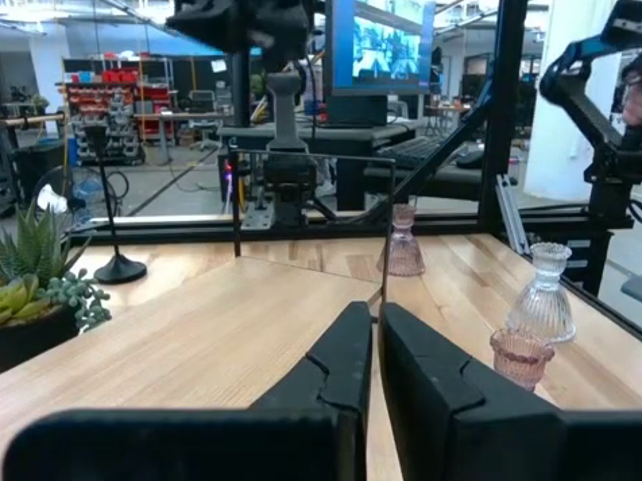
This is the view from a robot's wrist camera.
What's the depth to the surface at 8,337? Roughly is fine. 0.39 m
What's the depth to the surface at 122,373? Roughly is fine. 0.34 m
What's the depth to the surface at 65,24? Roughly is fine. 3.39 m
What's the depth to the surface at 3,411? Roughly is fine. 0.29 m
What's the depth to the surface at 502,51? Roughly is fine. 0.70 m
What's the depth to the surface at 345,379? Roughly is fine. 0.07 m
